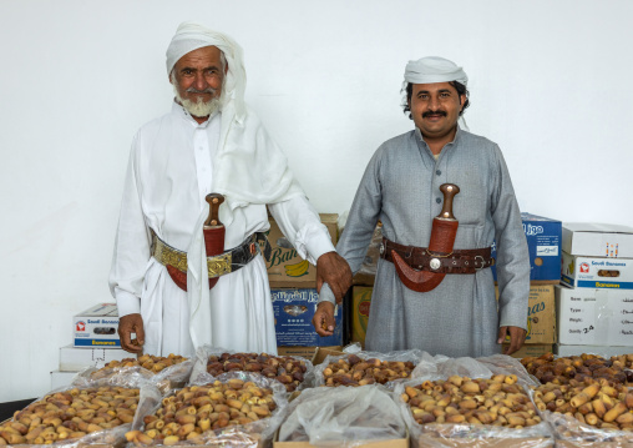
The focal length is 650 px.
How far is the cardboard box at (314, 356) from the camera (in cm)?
345.6
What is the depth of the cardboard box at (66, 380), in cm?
351.0
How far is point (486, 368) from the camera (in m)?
1.828
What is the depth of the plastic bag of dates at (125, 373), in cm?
191.4
